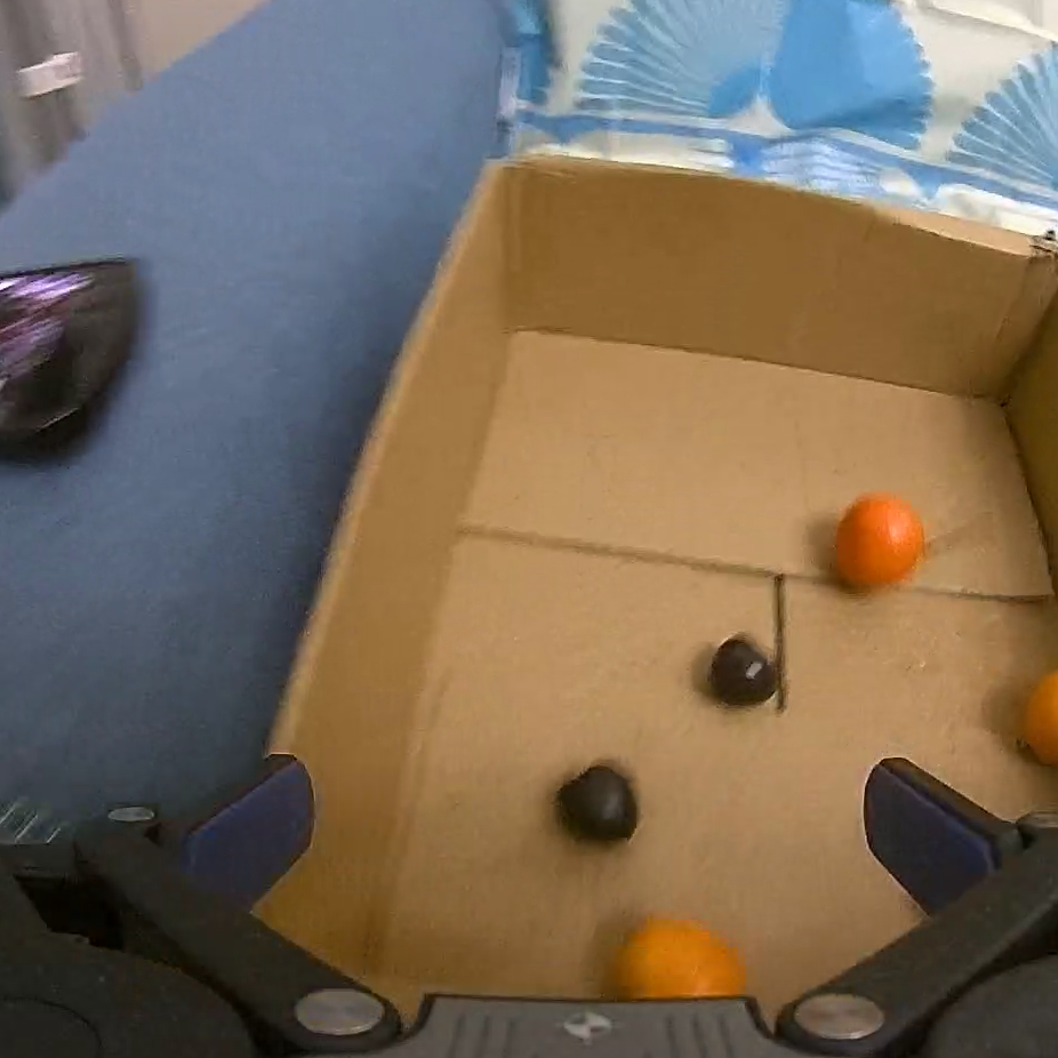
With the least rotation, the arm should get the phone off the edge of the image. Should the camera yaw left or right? right
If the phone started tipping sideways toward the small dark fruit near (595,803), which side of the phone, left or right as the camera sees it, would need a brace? right
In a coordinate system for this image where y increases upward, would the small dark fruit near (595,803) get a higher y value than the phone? no
